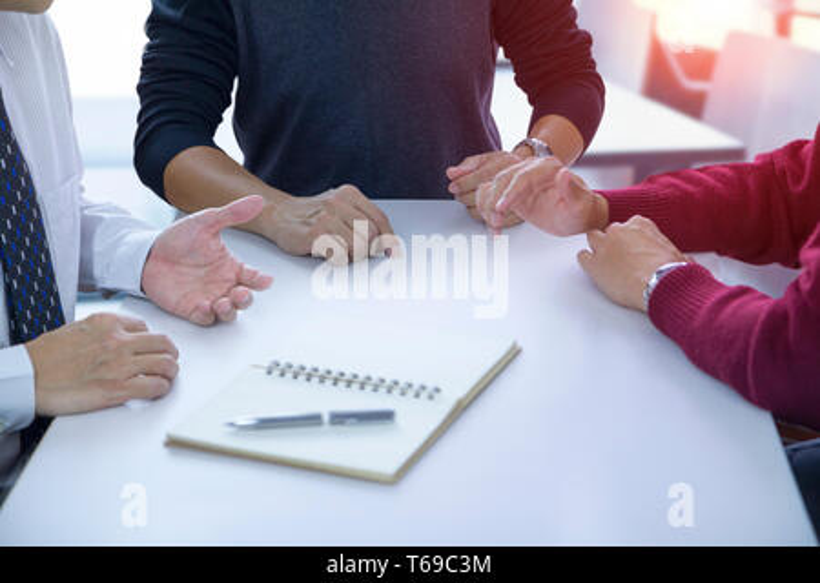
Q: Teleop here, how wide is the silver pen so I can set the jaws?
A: 10 millimeters.
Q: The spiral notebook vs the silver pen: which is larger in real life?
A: The spiral notebook.
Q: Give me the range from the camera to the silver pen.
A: 1039 millimeters.
